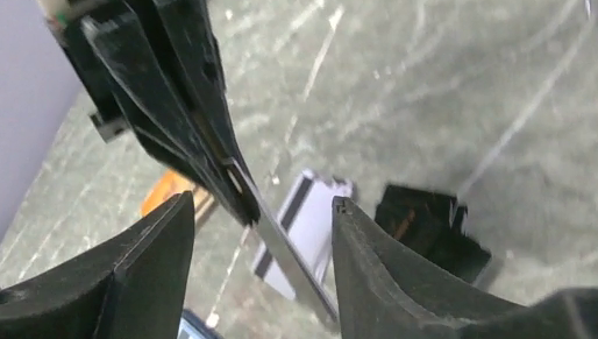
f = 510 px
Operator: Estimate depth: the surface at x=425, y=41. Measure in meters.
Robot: around 0.391 meters
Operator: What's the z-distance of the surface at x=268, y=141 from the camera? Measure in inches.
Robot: around 18.1 inches
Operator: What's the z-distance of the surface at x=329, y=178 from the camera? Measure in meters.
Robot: around 0.391 meters
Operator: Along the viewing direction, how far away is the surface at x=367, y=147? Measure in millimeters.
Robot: around 386 millimeters
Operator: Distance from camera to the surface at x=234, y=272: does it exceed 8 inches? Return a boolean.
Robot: true
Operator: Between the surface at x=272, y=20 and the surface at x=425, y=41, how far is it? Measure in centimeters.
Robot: around 19.7 centimeters
